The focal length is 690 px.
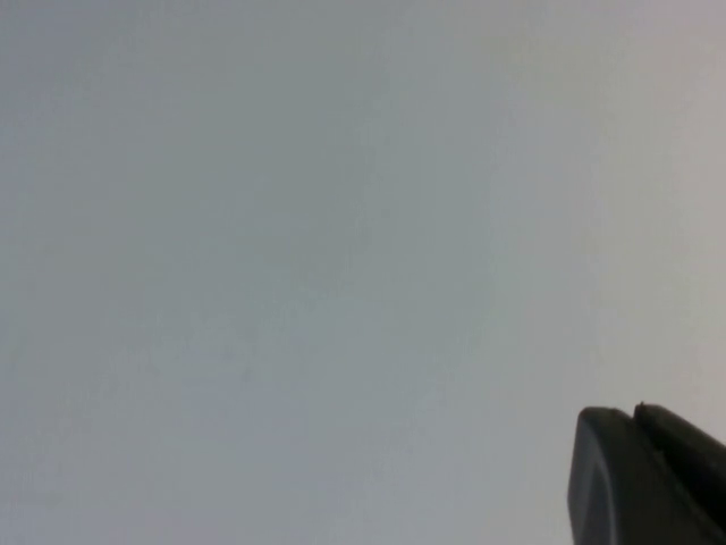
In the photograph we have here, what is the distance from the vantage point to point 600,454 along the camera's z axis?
10.1 cm

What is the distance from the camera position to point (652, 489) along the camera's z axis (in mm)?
86

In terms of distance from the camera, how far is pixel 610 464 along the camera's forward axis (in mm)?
95

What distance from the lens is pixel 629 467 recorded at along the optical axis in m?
0.09

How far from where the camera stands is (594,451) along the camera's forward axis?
10.5 centimetres

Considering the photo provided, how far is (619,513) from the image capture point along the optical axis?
0.09 metres

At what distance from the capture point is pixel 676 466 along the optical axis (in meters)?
0.10
